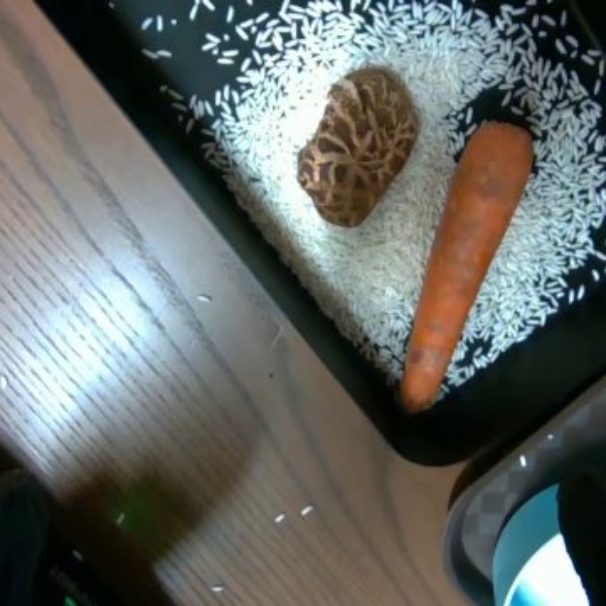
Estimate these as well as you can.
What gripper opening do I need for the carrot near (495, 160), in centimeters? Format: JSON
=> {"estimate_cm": 2.5}
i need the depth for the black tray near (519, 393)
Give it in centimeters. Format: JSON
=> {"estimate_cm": 25.9}
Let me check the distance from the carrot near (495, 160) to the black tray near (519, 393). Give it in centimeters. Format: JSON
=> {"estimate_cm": 11.0}
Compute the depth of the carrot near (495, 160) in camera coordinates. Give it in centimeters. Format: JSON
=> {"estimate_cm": 22.1}
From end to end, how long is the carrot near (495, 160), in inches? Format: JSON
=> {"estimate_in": 5.3}
